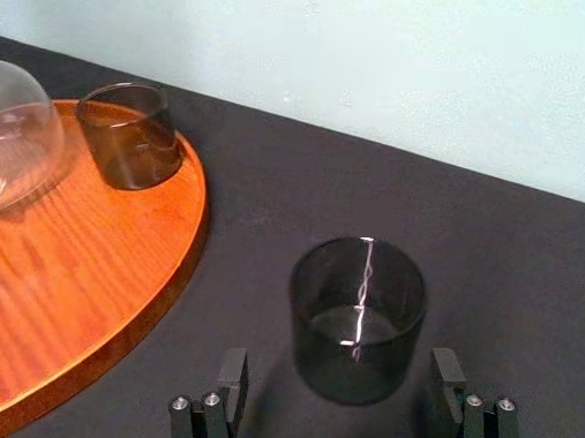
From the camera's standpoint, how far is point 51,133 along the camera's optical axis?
362 mm

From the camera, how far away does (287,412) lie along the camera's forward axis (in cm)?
22.6

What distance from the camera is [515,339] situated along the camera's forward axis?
0.814 ft

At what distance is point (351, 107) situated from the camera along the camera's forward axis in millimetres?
413

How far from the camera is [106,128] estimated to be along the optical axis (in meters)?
0.33

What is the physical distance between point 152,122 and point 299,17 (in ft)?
0.52

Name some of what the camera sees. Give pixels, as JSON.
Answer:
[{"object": "glass", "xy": [357, 317]}]

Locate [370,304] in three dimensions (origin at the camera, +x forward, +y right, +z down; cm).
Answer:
(26.2, 4.6, 5.0)

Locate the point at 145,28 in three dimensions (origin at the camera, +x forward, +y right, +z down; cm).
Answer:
(49.3, -15.4, -20.2)

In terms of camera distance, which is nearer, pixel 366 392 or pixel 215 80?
pixel 366 392

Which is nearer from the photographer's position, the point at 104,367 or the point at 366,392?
the point at 366,392

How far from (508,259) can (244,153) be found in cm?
23.0

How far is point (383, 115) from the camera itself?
400mm

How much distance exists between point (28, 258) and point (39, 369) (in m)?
0.09

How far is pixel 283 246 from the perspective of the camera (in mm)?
313

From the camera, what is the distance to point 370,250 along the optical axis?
23.4 centimetres

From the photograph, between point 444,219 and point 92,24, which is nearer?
point 444,219

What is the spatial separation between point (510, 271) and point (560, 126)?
0.12 m
